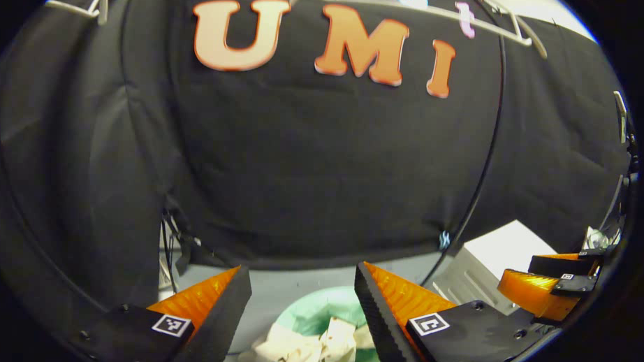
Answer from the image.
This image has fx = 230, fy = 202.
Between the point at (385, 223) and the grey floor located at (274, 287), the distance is 67 cm.
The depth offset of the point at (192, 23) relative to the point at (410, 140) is -40 cm.
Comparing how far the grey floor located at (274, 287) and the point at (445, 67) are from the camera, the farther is the grey floor located at (274, 287).
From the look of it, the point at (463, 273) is 63 cm from the camera.
